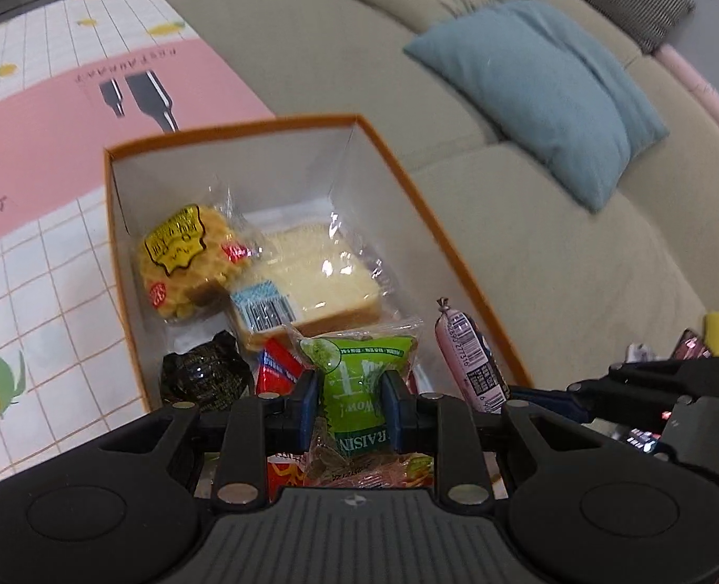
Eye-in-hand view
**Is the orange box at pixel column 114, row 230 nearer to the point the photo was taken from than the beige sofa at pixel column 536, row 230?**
Yes

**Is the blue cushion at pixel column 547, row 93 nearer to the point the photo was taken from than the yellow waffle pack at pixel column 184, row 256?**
No

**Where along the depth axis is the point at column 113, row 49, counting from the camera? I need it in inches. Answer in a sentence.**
From the viewpoint of this photo, the point at column 113, row 49 is 18 in away.

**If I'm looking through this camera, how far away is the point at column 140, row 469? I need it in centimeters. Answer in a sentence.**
The point at column 140, row 469 has a depth from the camera of 6 cm.

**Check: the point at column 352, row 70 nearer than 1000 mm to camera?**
Yes

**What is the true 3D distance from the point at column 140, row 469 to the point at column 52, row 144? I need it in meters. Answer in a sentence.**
The direct distance between the point at column 140, row 469 and the point at column 52, row 144 works out to 0.48 m.

